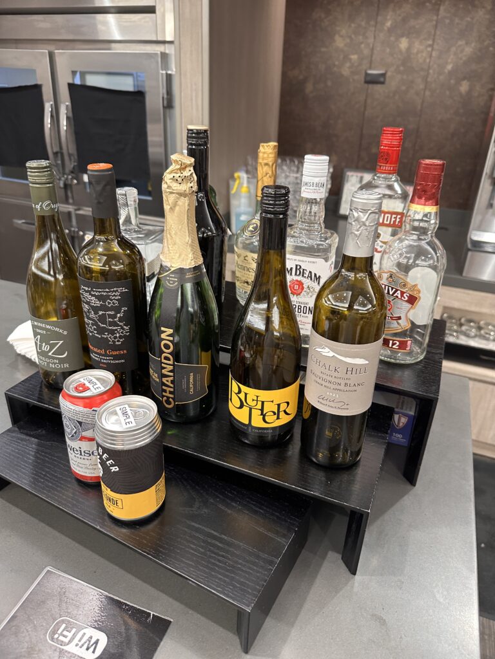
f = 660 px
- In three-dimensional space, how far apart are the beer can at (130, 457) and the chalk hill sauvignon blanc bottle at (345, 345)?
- About 23.6 centimeters apart.
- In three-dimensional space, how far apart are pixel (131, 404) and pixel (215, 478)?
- About 15.4 centimeters apart.
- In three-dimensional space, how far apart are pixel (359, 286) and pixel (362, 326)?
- About 4.1 centimeters apart.
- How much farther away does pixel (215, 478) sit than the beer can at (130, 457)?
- 11.7 centimeters farther.
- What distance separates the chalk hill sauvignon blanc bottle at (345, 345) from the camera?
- The chalk hill sauvignon blanc bottle at (345, 345) sits about 64.9 centimeters away.
